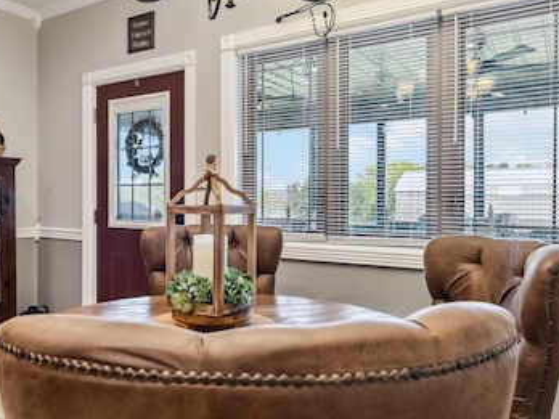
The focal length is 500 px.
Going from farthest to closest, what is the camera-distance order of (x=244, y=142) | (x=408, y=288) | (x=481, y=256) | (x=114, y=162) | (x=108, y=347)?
(x=114, y=162) > (x=244, y=142) > (x=408, y=288) > (x=481, y=256) > (x=108, y=347)

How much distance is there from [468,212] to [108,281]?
105 inches

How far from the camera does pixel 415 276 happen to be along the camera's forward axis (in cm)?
268

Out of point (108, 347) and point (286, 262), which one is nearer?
point (108, 347)

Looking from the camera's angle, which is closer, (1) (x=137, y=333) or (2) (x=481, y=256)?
(1) (x=137, y=333)

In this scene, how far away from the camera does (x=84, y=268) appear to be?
3.97 metres

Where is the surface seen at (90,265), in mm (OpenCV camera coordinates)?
(-1528, 454, 3944)

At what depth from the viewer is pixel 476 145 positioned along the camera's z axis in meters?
2.60

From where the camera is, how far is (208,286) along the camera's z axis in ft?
4.78

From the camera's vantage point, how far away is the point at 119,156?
3911 millimetres

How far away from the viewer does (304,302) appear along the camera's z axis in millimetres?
2089

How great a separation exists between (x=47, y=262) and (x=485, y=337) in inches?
168

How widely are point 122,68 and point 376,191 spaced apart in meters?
2.20

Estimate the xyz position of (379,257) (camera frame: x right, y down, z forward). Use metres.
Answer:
(0.53, 0.26, 2.75)

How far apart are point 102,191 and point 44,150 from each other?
0.79 meters

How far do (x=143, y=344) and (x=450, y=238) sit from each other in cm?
156

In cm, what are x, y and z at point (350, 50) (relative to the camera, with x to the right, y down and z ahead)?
(39, -90, 293)

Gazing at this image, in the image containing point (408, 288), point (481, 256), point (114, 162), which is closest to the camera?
point (481, 256)

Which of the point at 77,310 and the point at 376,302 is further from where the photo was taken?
the point at 376,302

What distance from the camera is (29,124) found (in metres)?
4.24

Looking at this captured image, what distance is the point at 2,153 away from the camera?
149 inches

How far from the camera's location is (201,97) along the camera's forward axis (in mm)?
3424

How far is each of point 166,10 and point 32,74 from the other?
1.54 meters
